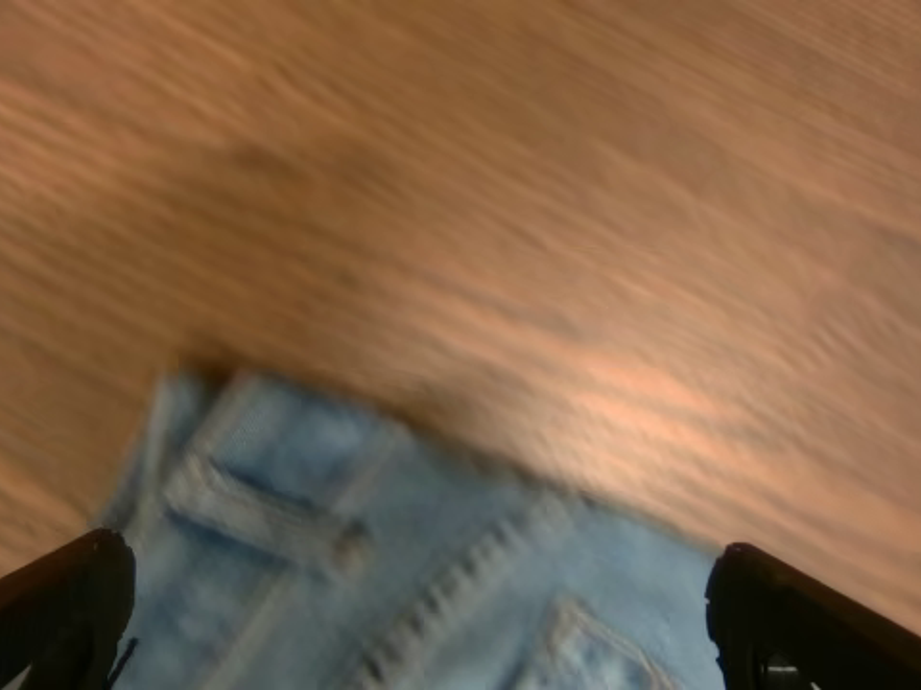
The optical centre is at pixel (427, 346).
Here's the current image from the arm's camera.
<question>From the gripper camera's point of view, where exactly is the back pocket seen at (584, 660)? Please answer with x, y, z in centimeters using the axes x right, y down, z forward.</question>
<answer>[5.0, 10.0, 19.6]</answer>
